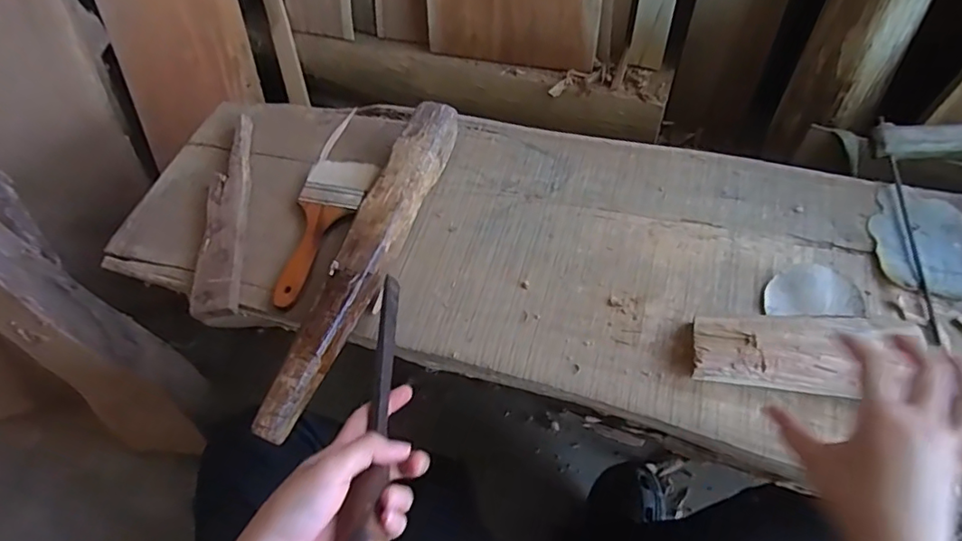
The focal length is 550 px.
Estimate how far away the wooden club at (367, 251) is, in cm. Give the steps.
Edge pixels: (445, 106), (265, 440)
Physical size across the view ≈ 37.2 cm
Apparent size = √((445 - 265)² + (440 - 106)²) = 379 px
Depth = focal length · physical size / apparent size = 550 · 37.2 / 379 = 54.0 cm
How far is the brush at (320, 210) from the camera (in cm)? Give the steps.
Edge pixels: (355, 161), (272, 303)
Physical size across the view ≈ 17.5 cm
Apparent size = √((355 - 272)² + (303 - 161)²) = 164 px
Depth = focal length · physical size / apparent size = 550 · 17.5 / 164 = 58.7 cm
